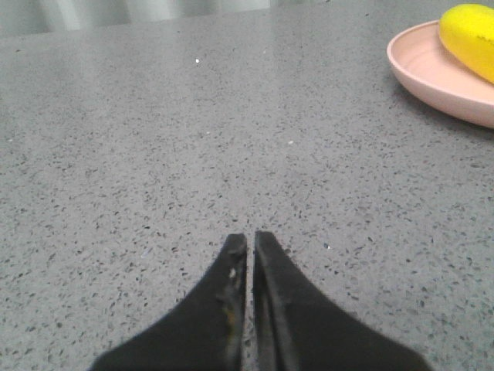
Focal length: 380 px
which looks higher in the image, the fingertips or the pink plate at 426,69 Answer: The pink plate at 426,69
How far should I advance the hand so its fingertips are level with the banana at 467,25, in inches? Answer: Around 8.1 in
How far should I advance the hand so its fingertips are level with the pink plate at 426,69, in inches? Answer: Around 8.6 in
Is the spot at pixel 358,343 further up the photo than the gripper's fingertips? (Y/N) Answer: N
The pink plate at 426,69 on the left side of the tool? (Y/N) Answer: N
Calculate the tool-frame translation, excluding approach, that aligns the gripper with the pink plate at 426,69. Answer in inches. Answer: Right by 5.8 in, then up by 1.5 in
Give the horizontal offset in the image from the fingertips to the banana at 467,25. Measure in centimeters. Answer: Right by 16.6 cm
